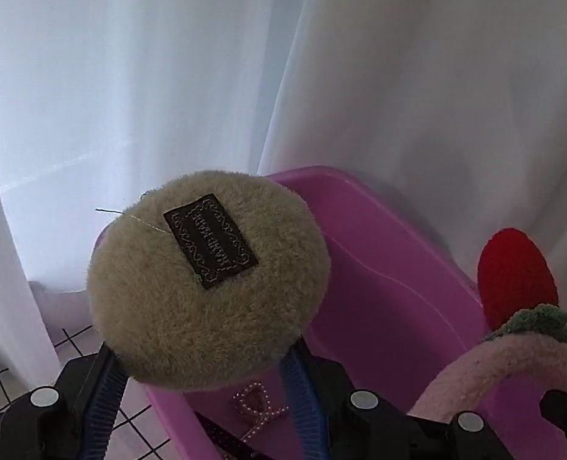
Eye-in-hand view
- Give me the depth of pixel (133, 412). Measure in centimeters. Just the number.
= 30.5
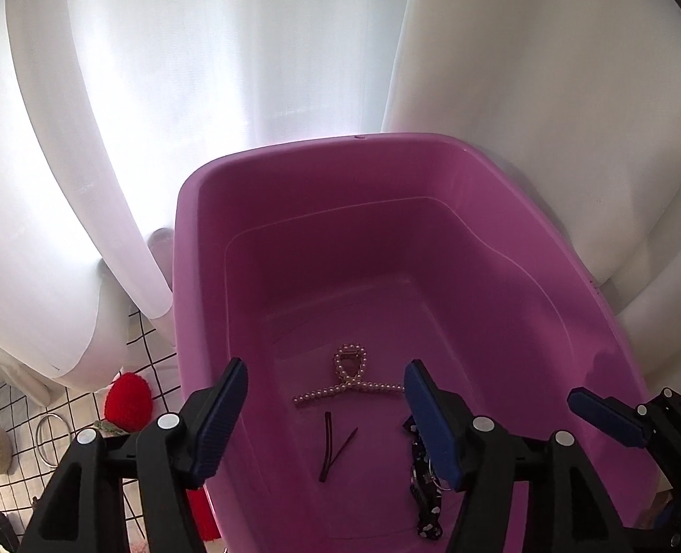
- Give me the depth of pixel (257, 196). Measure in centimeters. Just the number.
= 22.0
